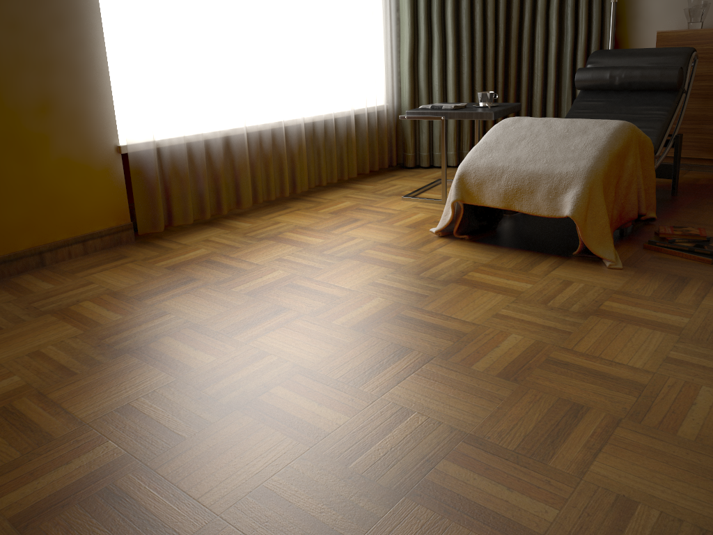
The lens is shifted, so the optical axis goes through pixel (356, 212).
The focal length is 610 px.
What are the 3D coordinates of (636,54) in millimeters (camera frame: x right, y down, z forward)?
(1631, -918, 3588)

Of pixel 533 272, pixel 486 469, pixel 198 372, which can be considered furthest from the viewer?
pixel 533 272

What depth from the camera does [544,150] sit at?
103 inches

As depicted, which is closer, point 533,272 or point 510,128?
point 533,272

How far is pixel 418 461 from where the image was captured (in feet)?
4.35

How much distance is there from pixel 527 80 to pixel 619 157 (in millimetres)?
2046

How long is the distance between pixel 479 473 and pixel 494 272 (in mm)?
1203

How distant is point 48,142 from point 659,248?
2.63 metres

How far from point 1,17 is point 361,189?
85.1 inches

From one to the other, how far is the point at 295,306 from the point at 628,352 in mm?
1074

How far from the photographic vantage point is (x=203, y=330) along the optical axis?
2010mm

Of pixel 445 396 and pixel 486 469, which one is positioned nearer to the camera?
pixel 486 469

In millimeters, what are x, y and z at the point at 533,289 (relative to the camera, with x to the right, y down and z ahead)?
(640, 279, 2221)

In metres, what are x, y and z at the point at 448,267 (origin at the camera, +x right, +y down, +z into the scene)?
(0.37, 0.22, 2.48)

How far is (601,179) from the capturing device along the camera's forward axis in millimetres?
2429

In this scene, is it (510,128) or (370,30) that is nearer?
(510,128)

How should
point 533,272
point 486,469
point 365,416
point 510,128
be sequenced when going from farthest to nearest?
point 510,128
point 533,272
point 365,416
point 486,469

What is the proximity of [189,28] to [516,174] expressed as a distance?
1711 mm

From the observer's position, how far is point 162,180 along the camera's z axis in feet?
10.1

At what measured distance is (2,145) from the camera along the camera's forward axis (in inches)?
99.4

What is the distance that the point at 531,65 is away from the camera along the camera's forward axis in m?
4.51

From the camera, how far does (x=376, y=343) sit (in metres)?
1.87

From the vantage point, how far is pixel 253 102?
3.39m
